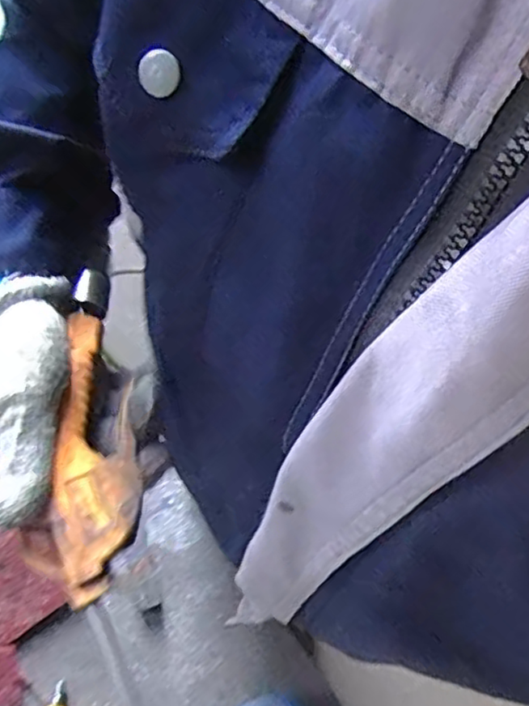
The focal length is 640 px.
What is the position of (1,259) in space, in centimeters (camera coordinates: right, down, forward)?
(-13.0, -4.7, 30.6)

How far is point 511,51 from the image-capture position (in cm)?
14.2

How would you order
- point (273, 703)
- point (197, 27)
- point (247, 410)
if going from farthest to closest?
point (273, 703)
point (247, 410)
point (197, 27)

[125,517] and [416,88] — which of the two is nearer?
[416,88]

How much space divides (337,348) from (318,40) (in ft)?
0.277

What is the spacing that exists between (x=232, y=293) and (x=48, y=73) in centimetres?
19.9

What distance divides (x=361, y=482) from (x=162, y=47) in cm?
14.2

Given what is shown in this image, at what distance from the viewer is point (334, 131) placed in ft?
0.537

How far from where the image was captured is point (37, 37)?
1.037ft

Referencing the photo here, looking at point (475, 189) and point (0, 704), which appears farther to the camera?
point (0, 704)

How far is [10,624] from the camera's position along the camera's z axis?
0.757 m

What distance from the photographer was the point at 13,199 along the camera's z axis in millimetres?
312

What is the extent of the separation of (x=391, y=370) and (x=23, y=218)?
8.86 inches

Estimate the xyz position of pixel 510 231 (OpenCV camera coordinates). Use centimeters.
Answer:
(5.2, -2.6, 13.8)

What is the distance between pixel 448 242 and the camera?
0.538 ft

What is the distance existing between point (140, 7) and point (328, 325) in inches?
4.45

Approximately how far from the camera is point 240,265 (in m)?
0.203

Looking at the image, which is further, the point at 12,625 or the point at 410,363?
the point at 12,625

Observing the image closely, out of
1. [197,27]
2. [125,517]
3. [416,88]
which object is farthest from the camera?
[125,517]

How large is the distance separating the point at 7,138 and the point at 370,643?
299mm

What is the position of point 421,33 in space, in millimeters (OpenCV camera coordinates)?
(36, -73, 144)

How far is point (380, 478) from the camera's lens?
0.596 ft

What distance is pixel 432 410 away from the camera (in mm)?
153
